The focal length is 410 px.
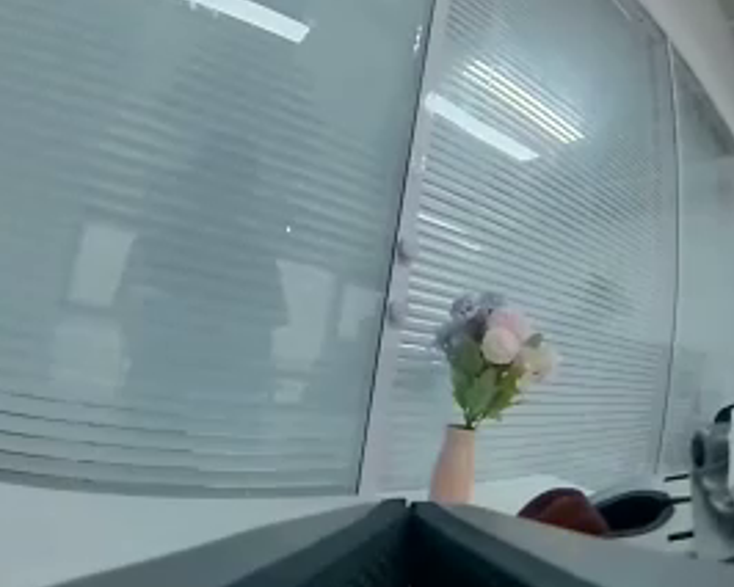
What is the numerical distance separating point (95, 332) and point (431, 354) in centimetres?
48.0

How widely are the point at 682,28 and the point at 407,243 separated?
6.243 feet

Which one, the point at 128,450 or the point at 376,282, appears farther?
the point at 376,282

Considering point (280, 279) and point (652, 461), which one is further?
point (652, 461)

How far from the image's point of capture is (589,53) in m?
0.962

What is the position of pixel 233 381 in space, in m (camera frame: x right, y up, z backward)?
(-0.174, -0.114, -0.528)

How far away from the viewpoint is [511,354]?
1.613 ft

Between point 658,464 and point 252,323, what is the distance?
4.428 feet

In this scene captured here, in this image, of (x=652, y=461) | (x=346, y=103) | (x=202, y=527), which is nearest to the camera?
(x=202, y=527)

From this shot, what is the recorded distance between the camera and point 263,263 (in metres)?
0.549

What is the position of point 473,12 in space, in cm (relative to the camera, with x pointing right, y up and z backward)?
(20.7, 58.1, -74.2)

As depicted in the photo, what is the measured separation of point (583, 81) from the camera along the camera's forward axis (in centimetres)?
93.6

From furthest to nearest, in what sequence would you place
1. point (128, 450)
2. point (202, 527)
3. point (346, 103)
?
point (346, 103) > point (128, 450) > point (202, 527)

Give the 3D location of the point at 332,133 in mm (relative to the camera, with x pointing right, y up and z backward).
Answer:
(-53, 236, -594)

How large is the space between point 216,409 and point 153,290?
168 mm

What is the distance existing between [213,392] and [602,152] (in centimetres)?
104.8

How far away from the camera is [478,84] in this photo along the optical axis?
2.430 ft

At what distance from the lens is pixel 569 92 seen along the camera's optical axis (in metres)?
0.896

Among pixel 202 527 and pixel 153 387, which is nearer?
pixel 202 527

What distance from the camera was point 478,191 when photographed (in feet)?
2.394

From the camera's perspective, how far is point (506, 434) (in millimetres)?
758

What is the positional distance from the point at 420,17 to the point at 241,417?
0.725 m

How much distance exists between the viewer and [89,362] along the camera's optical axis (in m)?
0.447
